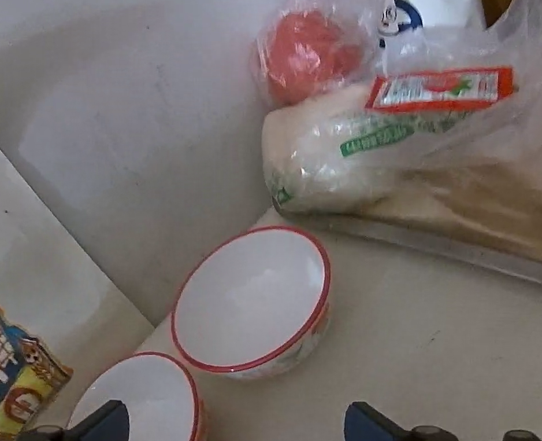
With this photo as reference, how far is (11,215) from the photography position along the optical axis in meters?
0.209

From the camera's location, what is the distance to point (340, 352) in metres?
0.206

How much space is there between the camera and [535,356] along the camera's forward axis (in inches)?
6.27

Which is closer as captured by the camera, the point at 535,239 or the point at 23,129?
the point at 535,239

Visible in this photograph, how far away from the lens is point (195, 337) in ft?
0.696

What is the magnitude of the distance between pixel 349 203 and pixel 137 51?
0.508ft

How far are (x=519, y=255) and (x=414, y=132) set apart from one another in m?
0.079

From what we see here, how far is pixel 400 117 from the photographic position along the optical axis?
0.684 feet

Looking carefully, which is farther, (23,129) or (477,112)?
(23,129)

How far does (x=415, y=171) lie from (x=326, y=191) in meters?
0.052

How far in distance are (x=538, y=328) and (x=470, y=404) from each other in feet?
0.163

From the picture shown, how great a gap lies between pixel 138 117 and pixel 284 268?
127mm

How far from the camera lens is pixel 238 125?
0.970 feet

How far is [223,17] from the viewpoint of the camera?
0.880 feet

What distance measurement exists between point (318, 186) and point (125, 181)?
0.116 m

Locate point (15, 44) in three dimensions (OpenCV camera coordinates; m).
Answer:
(-0.133, -0.103, 0.190)

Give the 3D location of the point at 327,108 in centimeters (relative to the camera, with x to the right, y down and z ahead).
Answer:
(3.3, -6.5, 24.1)

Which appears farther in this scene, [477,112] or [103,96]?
[103,96]

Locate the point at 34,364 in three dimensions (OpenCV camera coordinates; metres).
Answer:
(-0.145, 0.083, 0.223)

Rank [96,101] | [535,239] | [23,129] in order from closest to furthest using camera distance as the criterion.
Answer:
[535,239], [23,129], [96,101]

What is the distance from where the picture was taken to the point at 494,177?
18.6cm

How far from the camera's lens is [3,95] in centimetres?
19.2

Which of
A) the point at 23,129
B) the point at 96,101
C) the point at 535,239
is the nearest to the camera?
the point at 535,239
